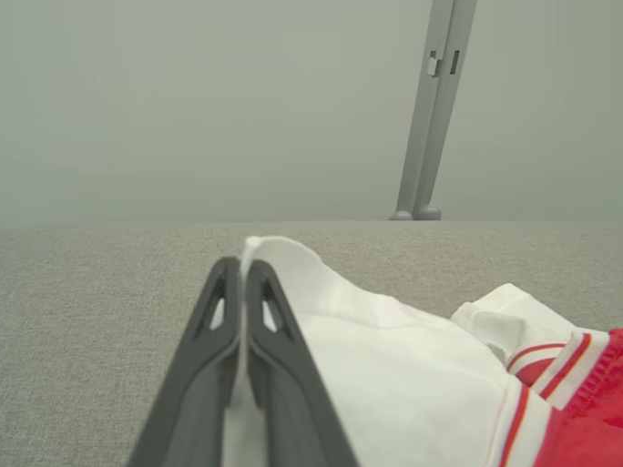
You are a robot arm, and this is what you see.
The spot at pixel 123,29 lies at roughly 0.596 m from the camera.
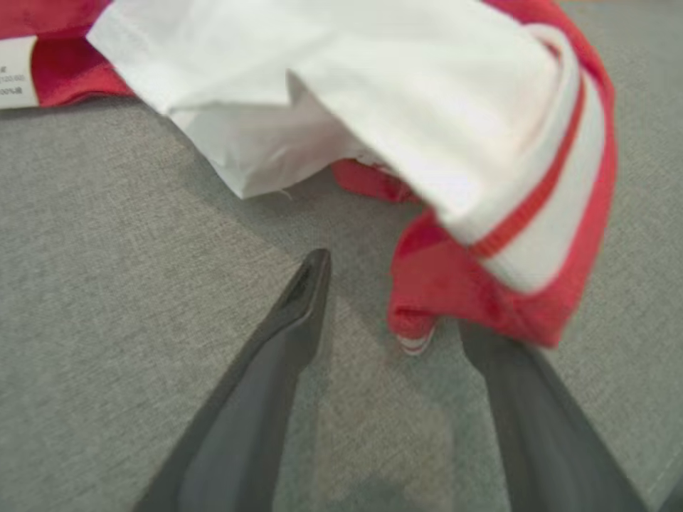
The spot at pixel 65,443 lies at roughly 0.093 m from the camera.
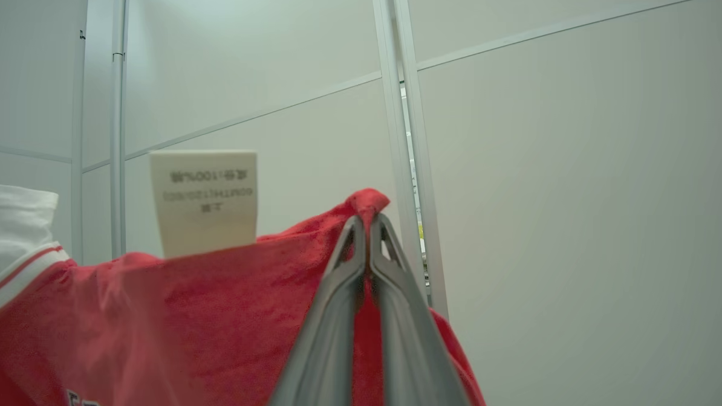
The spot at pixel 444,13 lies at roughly 0.608 m from the camera.
